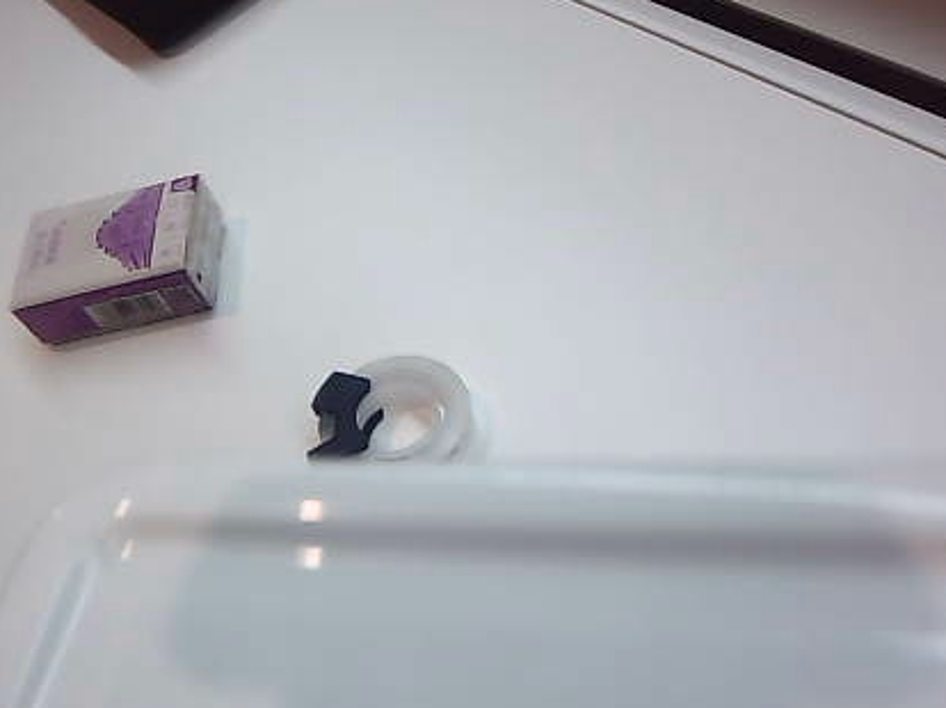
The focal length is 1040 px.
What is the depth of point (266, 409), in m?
0.364
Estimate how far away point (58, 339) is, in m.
0.415
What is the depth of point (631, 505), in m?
0.290
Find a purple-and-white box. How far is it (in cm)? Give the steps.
Position in the image: (133, 259)
Opposite edges: (16, 285), (223, 237)
Apparent size = √((223 - 16)² + (285 - 237)²) = 212 px
Actual size ≈ 8.2 cm
Depth = focal length · actual size / apparent size = 1040 · 8.2 / 212 = 40.2 cm
